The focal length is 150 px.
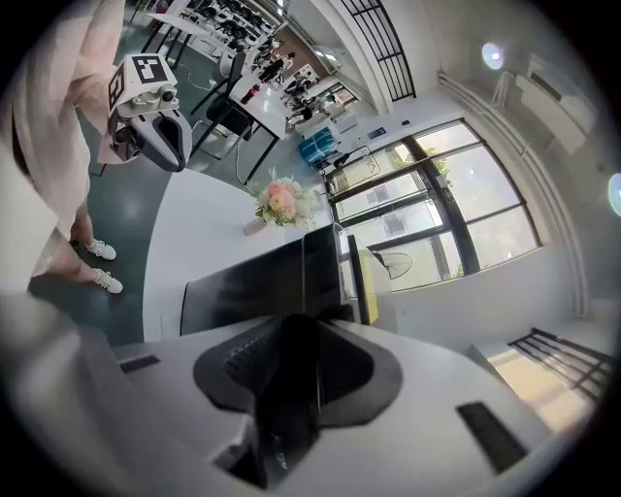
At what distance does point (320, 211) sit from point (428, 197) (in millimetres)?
2386

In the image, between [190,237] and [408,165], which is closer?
[190,237]

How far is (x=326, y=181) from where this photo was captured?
4.11m

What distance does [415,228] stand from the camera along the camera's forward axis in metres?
2.54

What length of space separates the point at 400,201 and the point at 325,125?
3.07 meters

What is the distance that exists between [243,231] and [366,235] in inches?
122.56

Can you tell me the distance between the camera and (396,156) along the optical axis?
296.7cm

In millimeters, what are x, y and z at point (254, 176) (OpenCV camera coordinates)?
(-641, -961, 1864)

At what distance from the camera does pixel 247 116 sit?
40.57 inches

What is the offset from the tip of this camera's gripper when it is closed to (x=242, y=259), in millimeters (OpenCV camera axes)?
(-235, 4, 469)

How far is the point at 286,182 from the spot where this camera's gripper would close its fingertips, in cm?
46.2

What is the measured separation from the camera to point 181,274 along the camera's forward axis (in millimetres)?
377

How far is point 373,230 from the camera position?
310.2 centimetres

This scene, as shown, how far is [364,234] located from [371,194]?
101.5 cm

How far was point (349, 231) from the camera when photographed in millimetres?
3469

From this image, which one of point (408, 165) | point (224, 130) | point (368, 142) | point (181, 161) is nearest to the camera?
point (181, 161)

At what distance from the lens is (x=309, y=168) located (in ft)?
11.56

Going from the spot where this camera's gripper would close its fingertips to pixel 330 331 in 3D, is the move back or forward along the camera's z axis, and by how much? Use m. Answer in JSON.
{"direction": "back", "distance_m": 0.028}

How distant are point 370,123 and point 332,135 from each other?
1.51 meters

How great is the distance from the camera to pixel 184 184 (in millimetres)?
432

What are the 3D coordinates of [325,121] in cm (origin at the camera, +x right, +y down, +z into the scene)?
(73.8, -375.3, 362.7)

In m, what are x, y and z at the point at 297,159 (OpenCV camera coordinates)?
(-0.088, -2.007, 3.129)

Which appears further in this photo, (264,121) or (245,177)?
(245,177)

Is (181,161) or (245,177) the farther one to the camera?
(245,177)

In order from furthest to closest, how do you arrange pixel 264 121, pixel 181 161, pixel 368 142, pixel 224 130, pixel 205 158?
pixel 368 142
pixel 224 130
pixel 205 158
pixel 264 121
pixel 181 161

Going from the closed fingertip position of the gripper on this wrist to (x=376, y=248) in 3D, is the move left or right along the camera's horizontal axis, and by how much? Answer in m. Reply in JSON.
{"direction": "right", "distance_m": 1.637}

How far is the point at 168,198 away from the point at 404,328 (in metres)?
3.29
